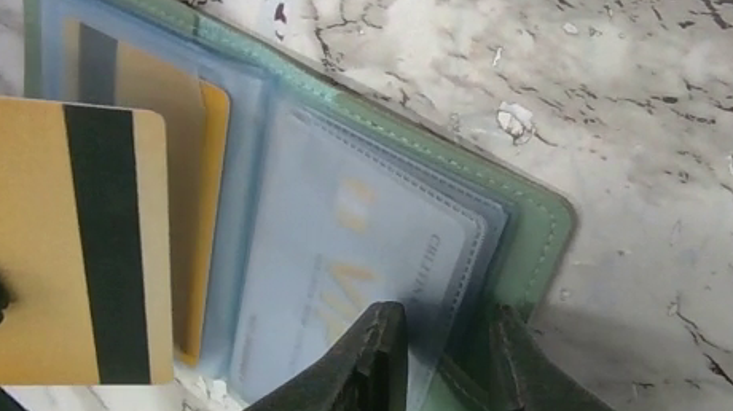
Relative to the gripper, the wallet near (341, 212) is on the left.
The wallet near (341, 212) appears at a camera distance of 16.4 centimeters.
